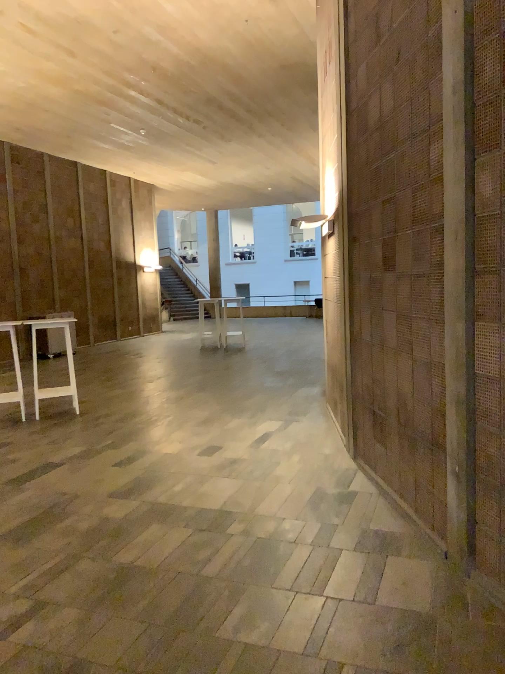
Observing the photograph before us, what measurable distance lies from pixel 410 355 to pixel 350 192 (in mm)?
1638

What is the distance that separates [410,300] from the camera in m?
3.38

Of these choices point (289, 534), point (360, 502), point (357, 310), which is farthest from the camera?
point (357, 310)

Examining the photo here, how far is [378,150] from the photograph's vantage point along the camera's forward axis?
3805mm

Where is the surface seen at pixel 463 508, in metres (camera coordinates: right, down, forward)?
(1.07, 0.88, 2.86)

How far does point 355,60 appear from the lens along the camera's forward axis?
13.8 feet

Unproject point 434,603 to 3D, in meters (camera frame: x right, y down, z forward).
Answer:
(0.85, 1.26, 2.65)

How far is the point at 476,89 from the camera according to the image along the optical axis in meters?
2.56

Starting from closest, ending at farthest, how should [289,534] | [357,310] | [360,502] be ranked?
[289,534]
[360,502]
[357,310]

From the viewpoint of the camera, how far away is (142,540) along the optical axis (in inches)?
134

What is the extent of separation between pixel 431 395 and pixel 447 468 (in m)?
0.43

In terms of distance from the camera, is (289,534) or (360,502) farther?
(360,502)

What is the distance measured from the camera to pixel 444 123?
2.76 m

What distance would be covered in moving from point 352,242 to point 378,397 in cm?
128

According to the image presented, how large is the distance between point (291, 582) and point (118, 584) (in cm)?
90

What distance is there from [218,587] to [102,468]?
215 cm

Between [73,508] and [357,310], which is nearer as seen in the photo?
[73,508]

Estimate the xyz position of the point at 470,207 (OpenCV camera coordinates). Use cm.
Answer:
(103, -60, 265)

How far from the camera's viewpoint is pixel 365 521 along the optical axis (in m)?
3.57

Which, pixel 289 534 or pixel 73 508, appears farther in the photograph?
pixel 73 508

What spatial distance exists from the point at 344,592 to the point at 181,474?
203 cm

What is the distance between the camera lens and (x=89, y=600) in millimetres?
2783

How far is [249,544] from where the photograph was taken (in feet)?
10.9
